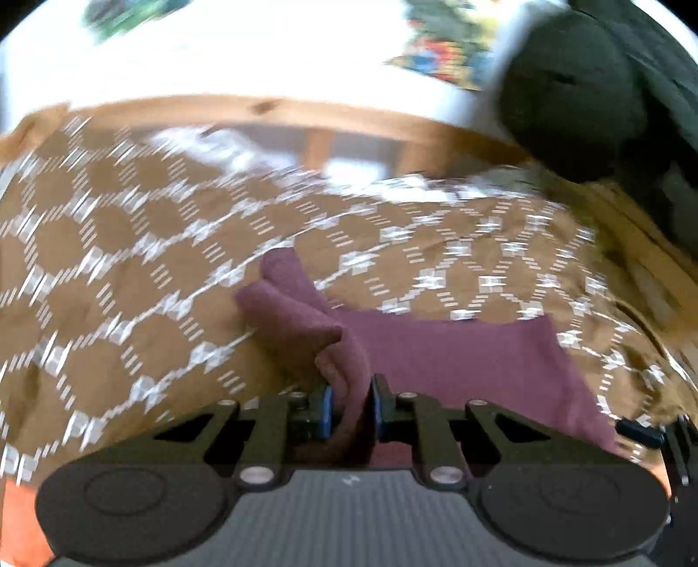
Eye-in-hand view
Q: Estimate the true distance between point column 590, row 408 and point column 325, row 427. Answer in a sentence.
A: The actual distance between point column 590, row 408 and point column 325, row 427 is close to 33.0 cm.
Q: In this picture, how far from the camera is point column 525, row 319? Answer in a sentence.
A: Point column 525, row 319 has a depth from the camera of 38.7 cm.
Q: Check if point column 325, row 427 is closer to camera than point column 588, row 164. Answer yes or no.
A: Yes
Q: Does point column 590, row 408 lie beyond 16 cm of the camera? Answer yes or no.
A: Yes
Q: From where this photo was taken, how far away is point column 479, row 379? Answer in a sentence.
A: The range from the camera to point column 479, row 379 is 30.0 cm.
